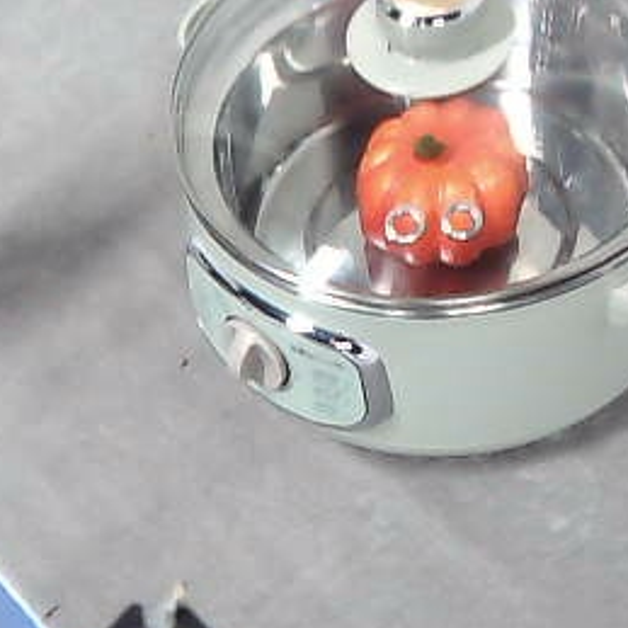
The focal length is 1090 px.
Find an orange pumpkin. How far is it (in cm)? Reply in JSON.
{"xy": [442, 168], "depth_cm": 50.6}
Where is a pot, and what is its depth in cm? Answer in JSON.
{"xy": [561, 25], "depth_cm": 52.9}
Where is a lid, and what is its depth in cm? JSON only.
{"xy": [583, 139], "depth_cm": 56.3}
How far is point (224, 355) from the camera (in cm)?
53.3
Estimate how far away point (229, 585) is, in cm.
54.1
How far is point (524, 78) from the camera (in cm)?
56.4
